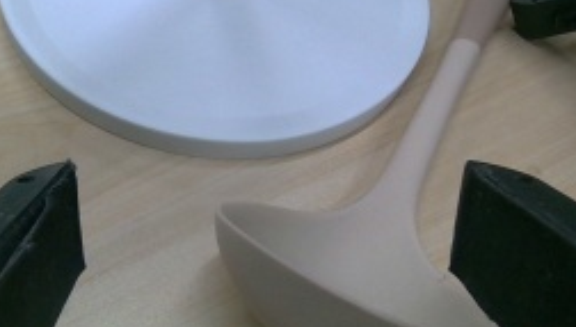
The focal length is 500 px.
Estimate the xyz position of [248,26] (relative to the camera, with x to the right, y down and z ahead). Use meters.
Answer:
(-0.019, -0.062, 0.224)

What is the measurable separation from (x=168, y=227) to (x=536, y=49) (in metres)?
0.21

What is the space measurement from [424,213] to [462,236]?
11.1cm

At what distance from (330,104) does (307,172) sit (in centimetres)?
3.1

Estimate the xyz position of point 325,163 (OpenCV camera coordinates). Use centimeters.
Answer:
(1.5, 0.0, 20.9)

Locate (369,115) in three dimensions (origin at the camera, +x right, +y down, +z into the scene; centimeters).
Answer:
(3.4, -2.1, 21.9)

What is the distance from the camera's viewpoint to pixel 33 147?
7.09 inches

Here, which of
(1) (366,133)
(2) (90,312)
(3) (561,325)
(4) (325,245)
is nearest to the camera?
(3) (561,325)

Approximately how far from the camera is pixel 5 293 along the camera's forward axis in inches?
2.56

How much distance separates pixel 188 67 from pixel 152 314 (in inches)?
3.96

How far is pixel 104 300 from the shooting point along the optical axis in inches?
6.33

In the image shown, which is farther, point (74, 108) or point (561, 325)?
point (74, 108)

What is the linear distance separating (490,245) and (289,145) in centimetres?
11.7

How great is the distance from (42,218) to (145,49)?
0.14m

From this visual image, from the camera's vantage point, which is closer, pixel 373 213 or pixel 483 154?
pixel 373 213

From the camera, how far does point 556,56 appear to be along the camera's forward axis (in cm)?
27.5

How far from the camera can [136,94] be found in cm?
19.1

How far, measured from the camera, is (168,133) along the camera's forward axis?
0.19 m

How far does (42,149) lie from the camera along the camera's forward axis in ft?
0.59

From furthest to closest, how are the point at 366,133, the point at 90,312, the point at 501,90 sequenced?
1. the point at 501,90
2. the point at 366,133
3. the point at 90,312

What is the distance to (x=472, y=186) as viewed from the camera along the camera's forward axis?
9.6 cm

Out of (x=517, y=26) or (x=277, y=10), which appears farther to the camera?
(x=517, y=26)

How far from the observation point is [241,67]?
21.2 centimetres
